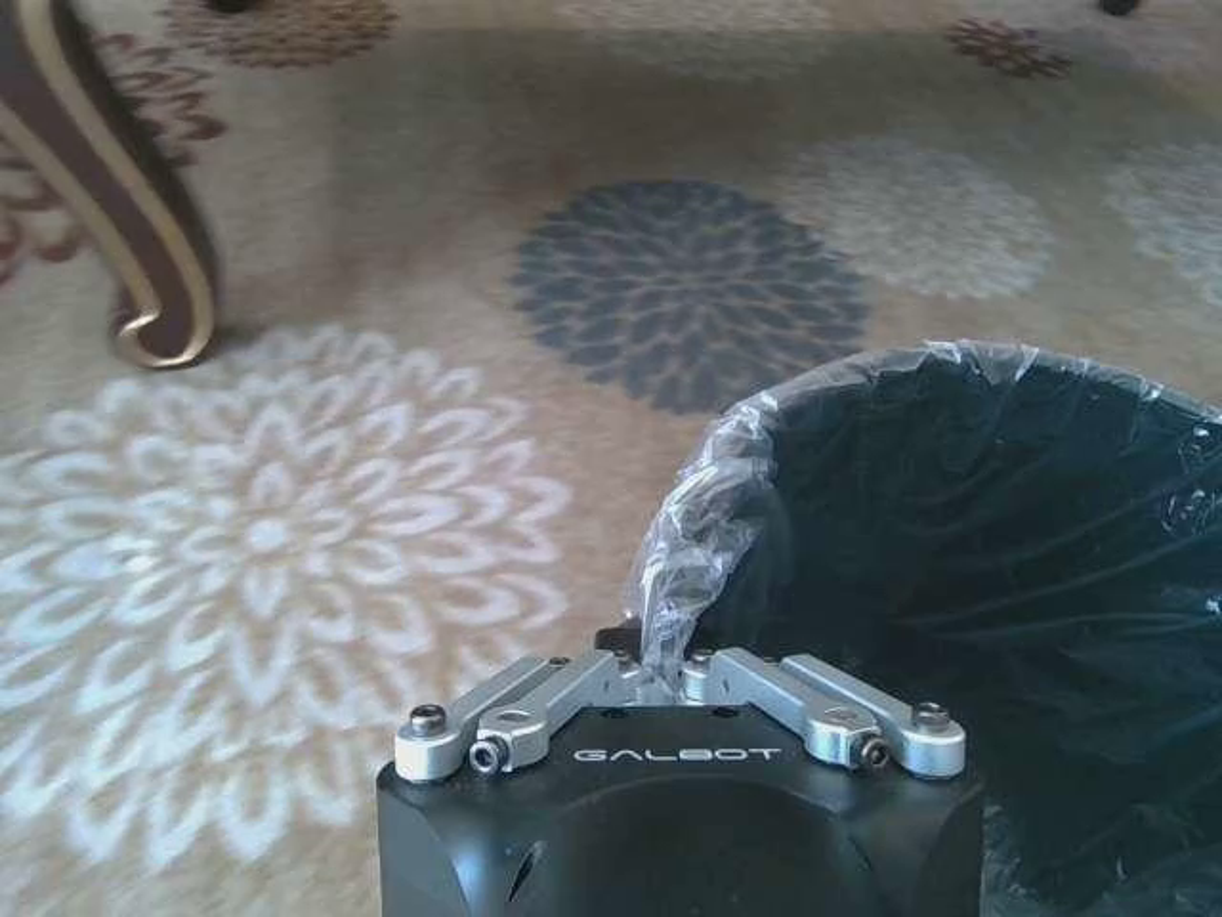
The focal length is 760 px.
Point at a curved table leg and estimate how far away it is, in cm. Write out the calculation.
Location: (134, 230)
Edge pixels: (62, 201), (157, 149)
Size in the image = √((157 − 62)² + (201 − 149)²) = 108 px
Physical size ≈ 7.3 cm
Depth = focal length × physical size ÷ size in the image = 760 × 7.3 ÷ 108 = 51.4 cm
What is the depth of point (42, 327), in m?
0.663
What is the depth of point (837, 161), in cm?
97.0
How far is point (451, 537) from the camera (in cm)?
57.9
